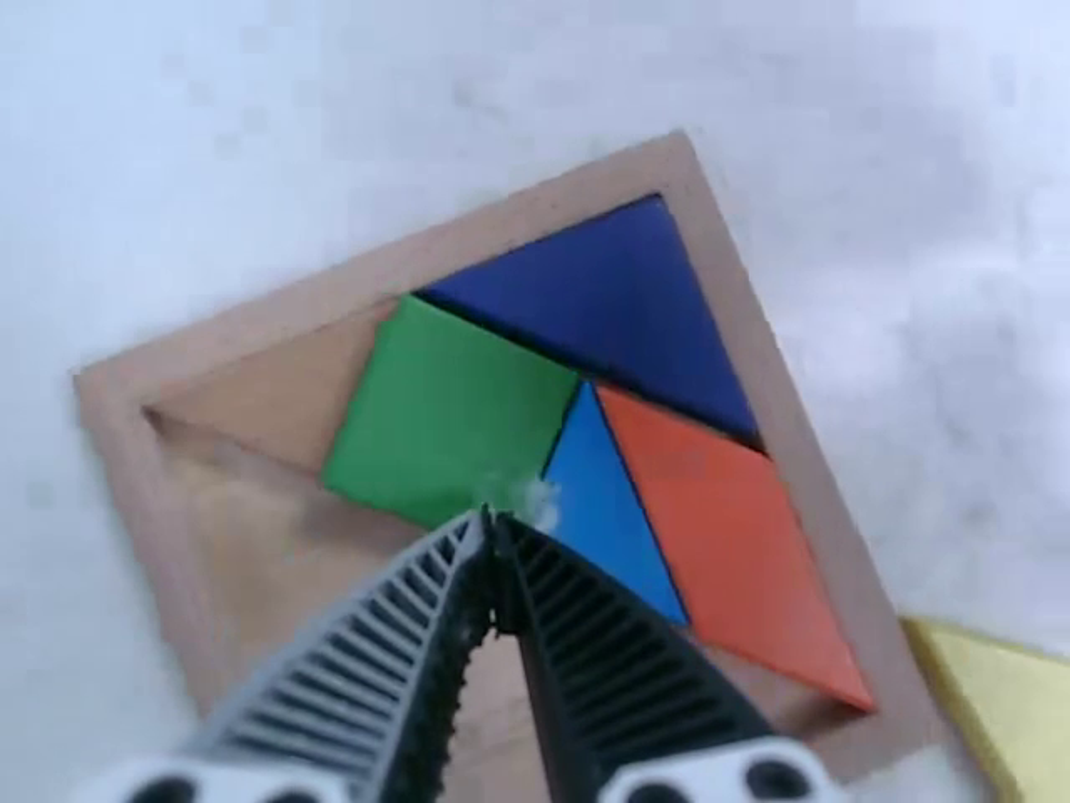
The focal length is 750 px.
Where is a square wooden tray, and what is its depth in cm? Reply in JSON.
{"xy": [117, 410], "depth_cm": 13.6}
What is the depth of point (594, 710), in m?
0.087
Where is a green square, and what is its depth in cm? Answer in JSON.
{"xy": [443, 404], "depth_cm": 13.8}
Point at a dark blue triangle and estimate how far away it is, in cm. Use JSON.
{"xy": [602, 308], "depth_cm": 14.0}
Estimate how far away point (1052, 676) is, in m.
0.141
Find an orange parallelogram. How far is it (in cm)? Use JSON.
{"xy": [736, 536], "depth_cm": 13.8}
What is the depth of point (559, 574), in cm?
10.7
